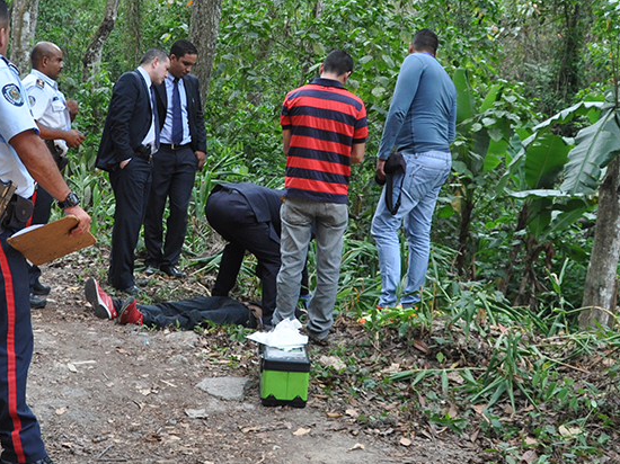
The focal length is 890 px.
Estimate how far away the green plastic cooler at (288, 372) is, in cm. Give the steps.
Opposite edges: (295, 348), (295, 407)
True span ≈ 34.2 cm
Apparent span = 407 - 348 = 59 px
Depth = focal length * true span / apparent span = 890 * 34.2 / 59 = 515.9 cm
